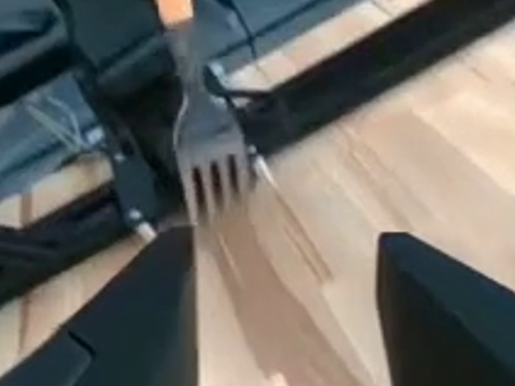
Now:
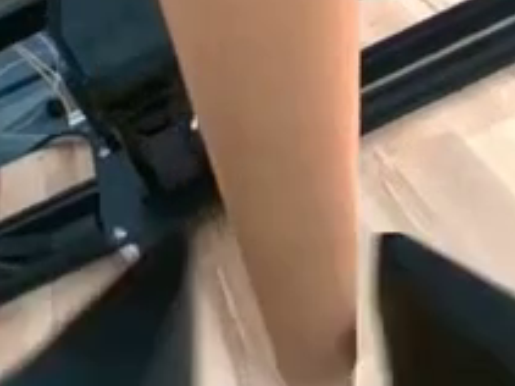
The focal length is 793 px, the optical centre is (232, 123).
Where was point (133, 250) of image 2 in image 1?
[147, 228]
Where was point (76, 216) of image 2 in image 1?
[98, 206]
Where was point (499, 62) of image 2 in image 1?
[447, 51]
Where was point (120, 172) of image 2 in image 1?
[134, 167]
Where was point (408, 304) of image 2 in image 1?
on the gripper
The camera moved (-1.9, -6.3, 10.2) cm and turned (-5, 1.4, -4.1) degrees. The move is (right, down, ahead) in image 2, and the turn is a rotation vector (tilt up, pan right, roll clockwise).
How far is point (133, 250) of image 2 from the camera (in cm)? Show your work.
Same point in image 1: (147, 228)
Lens distortion: small
With the camera's turn undone = (147, 228) rotated by (5, -1.4, 4.1) degrees = (123, 151)
Disparity in y = 151 - 250 = -99 px
Pixels from centre = 151 - 123 = 28 px
Depth = (focal length · move down - pixels from centre · move ahead) / disparity = (793 · (-6.3) - 28 · 10.2) / (-99) = (-4995.9 - 285.6) / (-99) = -5281.5 / (-99) = 53.3 cm
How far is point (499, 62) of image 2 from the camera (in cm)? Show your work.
Same point in image 1: (447, 51)
Lens distortion: small
With the camera's turn undone = (447, 51) rotated by (5, -1.4, 4.1) degrees = (436, -4)
Disparity in y = -4 - 62 = -66 px
Pixels from centre = -4 - 123 = -127 px
Depth = (focal length · move down - pixels from centre · move ahead) / disparity = (793 · (-6.3) - (-127) · 10.2) / (-66) = (-4995.9 - (-1295.4)) / (-66) = -3700.5 / (-66) = 56.1 cm
